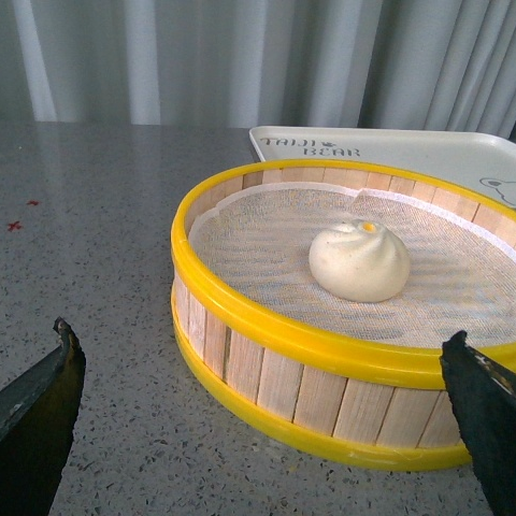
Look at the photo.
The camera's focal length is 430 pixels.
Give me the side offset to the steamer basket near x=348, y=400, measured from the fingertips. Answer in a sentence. I need to move sideways to line up with the steamer basket near x=348, y=400, and the move is 1.7 inches to the right.
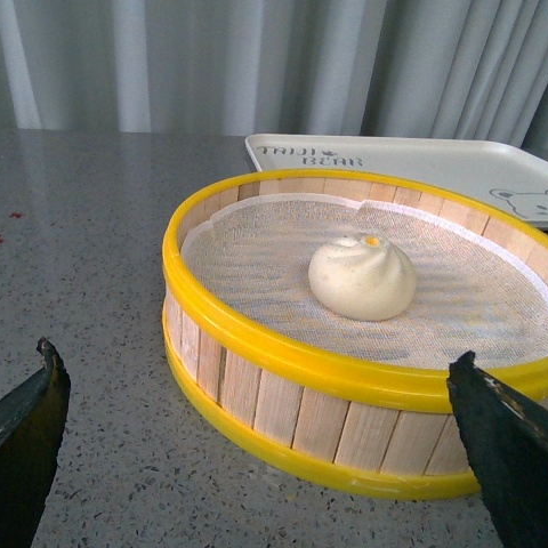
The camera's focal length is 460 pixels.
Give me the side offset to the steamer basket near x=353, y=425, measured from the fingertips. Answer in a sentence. I need to move sideways to line up with the steamer basket near x=353, y=425, and the move is 1.7 inches to the right.
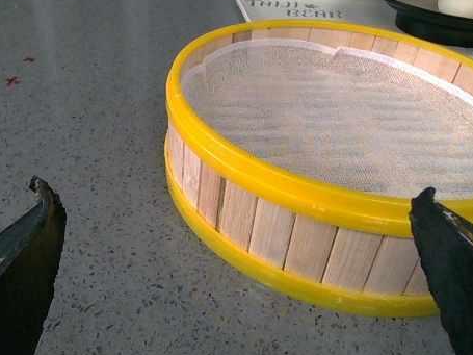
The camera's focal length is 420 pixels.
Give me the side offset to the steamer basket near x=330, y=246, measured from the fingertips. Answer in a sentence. I need to move sideways to line up with the steamer basket near x=330, y=246, and the move is 1.9 inches to the right.
